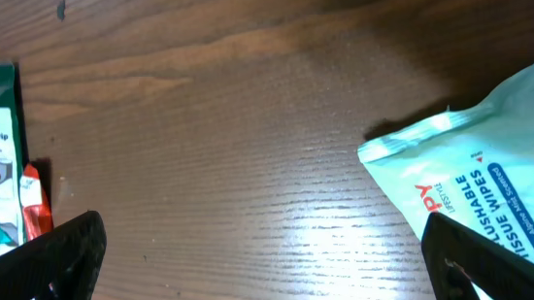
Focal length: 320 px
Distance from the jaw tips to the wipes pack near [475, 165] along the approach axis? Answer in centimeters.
Approx. 4.3cm.
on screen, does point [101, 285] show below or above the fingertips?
In the picture, point [101, 285] is below the fingertips.
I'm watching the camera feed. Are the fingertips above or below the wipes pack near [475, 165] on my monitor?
In the image, the fingertips are below the wipes pack near [475, 165].
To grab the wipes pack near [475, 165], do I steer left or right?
Right, no doubt.
